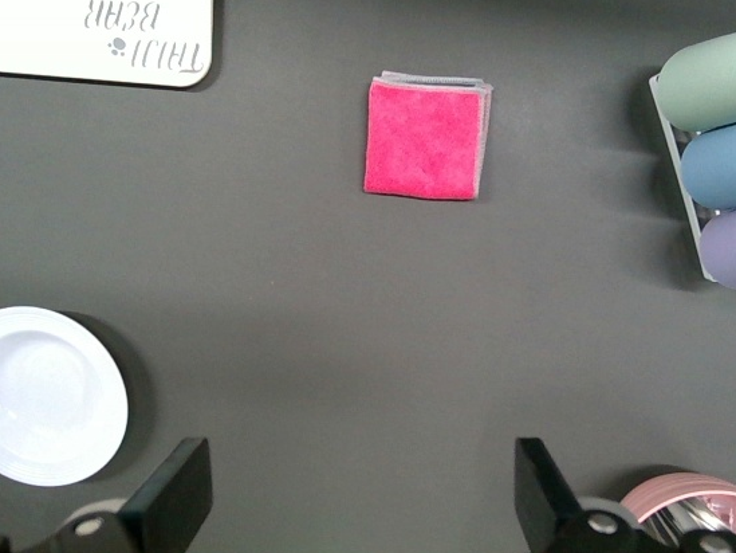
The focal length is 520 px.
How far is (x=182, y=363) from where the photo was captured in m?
0.621

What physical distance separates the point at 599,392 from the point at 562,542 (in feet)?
1.715

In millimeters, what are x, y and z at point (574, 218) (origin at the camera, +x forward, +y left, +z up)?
(542, -220, 62)

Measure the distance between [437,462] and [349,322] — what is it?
195 mm

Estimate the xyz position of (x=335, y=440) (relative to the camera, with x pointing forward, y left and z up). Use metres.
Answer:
(0.614, 0.037, -0.193)

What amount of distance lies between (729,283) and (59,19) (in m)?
0.736

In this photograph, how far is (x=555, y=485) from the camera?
0.392 ft

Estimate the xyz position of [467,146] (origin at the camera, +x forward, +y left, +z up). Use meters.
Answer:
(0.526, -0.102, 0.132)

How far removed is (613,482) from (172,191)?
1.973 feet

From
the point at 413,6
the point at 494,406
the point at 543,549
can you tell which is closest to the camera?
the point at 543,549

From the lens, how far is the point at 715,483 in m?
0.519

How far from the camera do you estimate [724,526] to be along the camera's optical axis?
546 millimetres

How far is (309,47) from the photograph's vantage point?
542mm

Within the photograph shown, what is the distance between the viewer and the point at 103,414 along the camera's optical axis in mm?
621

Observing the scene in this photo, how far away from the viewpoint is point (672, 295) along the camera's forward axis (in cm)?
54.4

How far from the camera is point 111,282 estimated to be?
614 millimetres

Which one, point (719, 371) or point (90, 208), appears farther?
point (90, 208)

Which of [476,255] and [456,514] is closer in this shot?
[476,255]

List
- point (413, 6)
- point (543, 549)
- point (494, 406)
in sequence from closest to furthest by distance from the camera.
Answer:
point (543, 549)
point (413, 6)
point (494, 406)

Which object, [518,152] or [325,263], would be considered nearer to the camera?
[518,152]

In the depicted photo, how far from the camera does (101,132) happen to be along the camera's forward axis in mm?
584

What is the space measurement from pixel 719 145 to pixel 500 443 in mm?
377

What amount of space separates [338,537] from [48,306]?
0.445 m
